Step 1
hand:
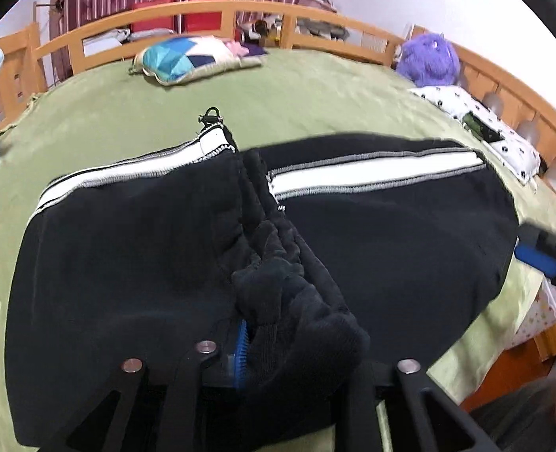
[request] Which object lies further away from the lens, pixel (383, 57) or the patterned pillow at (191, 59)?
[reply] Pixel (383, 57).
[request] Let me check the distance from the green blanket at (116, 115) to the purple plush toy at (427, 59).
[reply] Approx. 54.6 inches.
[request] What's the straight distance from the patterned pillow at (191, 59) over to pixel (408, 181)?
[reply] Approx. 21.7 inches.
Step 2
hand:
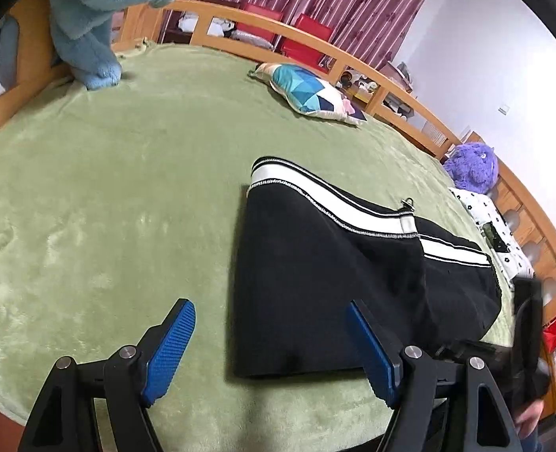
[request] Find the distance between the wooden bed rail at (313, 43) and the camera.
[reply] Approx. 34.2 inches.
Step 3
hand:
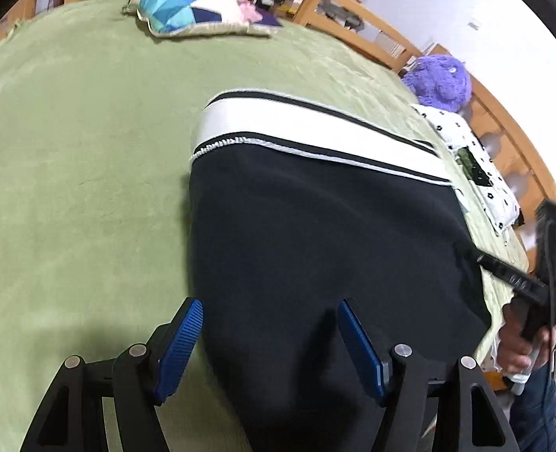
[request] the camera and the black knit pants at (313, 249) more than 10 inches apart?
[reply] Nope.
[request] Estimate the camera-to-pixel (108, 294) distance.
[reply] Approx. 4.9 inches.
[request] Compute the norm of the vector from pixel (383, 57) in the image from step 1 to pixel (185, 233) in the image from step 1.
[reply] Approx. 60.4 inches.
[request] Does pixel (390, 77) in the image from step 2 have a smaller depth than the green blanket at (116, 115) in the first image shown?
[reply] Nope.
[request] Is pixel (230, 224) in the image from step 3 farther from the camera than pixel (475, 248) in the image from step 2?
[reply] Nope.
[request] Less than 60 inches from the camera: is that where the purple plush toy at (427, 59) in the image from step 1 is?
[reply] Yep.
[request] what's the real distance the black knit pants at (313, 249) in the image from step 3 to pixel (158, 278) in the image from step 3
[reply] Approx. 4.1 inches.
